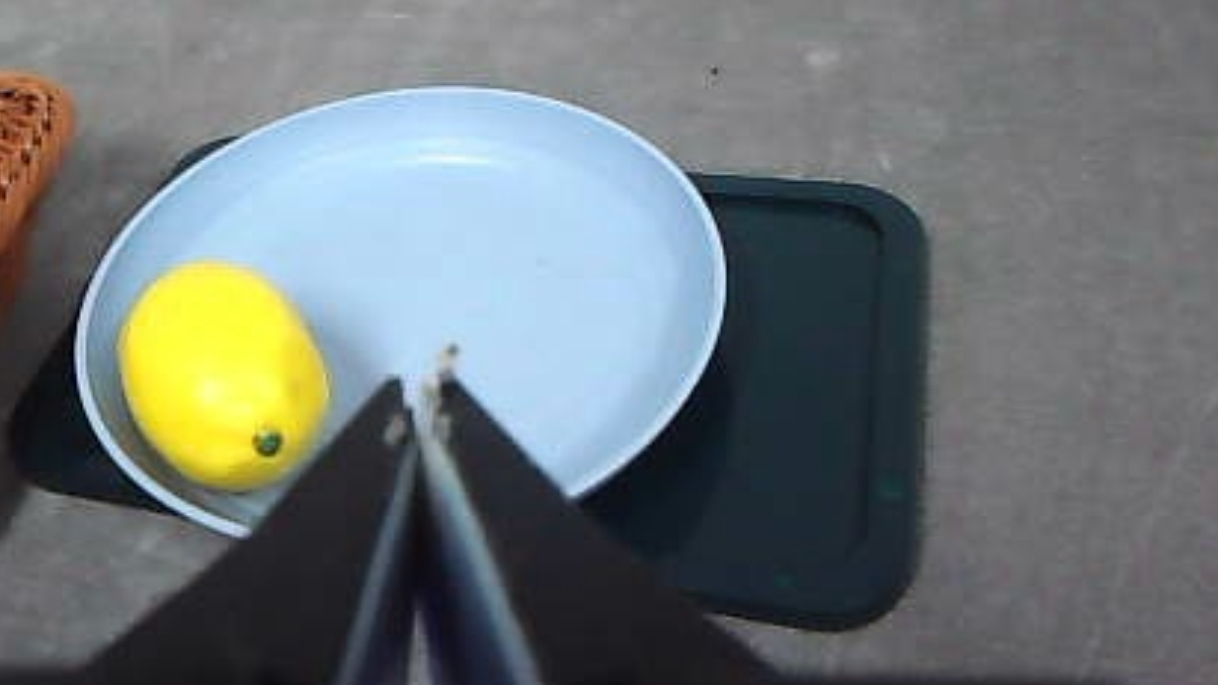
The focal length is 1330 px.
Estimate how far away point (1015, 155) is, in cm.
45.8
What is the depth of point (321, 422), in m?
0.372
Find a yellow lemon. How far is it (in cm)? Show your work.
Pixel: (226, 381)
Edge pixels: (134, 419), (307, 333)
Span in pixels = sqrt((307 - 134)^2 + (419 - 333)^2) = 193 px
Real span ≈ 5.1 cm
Depth = focal length * real span / span in pixels = 1330 * 5.1 / 193 = 35.1 cm
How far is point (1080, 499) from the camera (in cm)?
35.4
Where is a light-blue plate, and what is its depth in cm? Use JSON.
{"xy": [502, 226], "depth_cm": 44.5}
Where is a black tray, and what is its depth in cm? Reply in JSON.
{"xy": [771, 502], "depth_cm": 35.9}
